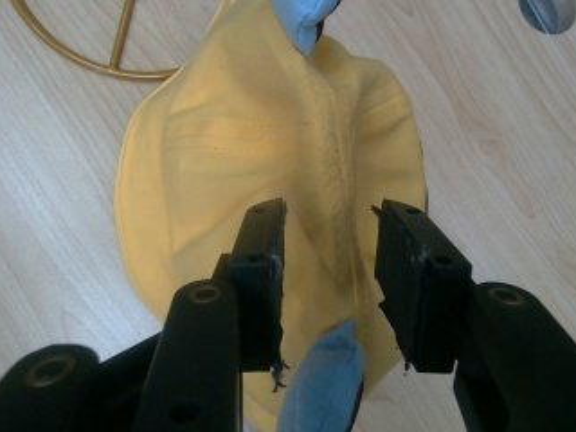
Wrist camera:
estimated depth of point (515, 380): 0.051m
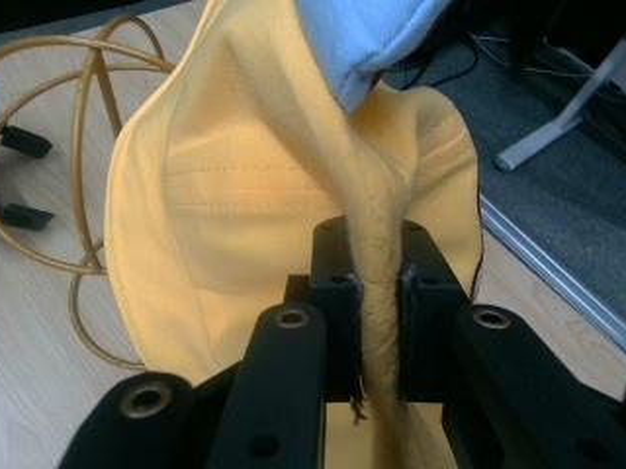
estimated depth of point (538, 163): 1.450m
